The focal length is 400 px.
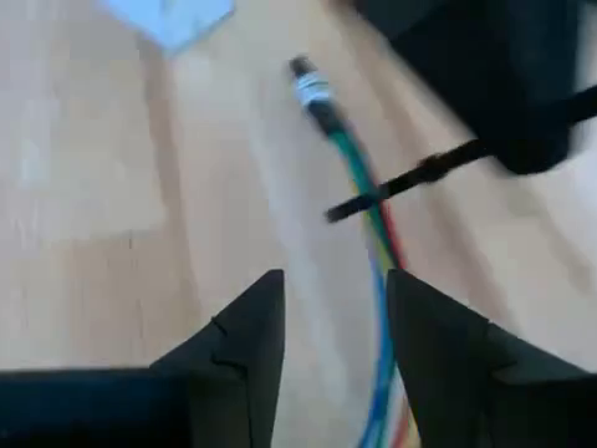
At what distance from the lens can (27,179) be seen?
0.174 meters

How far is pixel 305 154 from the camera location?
0.195m

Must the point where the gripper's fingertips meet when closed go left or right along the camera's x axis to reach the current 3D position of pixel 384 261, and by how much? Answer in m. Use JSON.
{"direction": "right", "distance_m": 0.025}

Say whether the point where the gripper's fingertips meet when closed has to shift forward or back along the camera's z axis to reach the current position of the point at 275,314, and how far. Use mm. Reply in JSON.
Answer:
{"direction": "back", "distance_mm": 30}

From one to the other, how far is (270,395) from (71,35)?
0.729 ft

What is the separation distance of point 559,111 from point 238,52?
18.4 centimetres

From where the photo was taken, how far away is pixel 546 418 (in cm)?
4.9

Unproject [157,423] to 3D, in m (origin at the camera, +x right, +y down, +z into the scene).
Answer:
(-0.013, 0.018, 0.037)

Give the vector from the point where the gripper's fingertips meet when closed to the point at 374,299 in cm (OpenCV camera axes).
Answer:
(1.9, 1.3, 5.7)

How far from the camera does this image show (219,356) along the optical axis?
0.203ft

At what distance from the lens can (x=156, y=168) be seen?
7.21 inches

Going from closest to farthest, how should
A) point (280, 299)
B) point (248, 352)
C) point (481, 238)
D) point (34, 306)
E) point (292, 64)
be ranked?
point (248, 352)
point (280, 299)
point (34, 306)
point (481, 238)
point (292, 64)

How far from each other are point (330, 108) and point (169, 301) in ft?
0.404

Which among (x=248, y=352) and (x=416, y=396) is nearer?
(x=248, y=352)

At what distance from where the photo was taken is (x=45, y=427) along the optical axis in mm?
37

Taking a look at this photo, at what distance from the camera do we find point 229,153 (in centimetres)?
19.1

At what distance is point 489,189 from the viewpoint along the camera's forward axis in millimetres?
197

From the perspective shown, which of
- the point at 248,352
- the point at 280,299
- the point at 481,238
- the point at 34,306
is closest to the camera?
the point at 248,352

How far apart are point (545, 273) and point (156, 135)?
0.626 ft

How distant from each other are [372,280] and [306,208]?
0.043 meters

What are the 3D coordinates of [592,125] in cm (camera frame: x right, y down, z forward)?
(16.8, -5.6, 22.4)

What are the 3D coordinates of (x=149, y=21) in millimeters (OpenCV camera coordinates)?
(-79, -108, 215)

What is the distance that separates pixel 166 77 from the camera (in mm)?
207

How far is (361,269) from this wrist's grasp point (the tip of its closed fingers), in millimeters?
64

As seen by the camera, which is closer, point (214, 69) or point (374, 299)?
point (374, 299)

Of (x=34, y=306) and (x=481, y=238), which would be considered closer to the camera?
(x=34, y=306)

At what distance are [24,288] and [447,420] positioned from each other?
155 mm
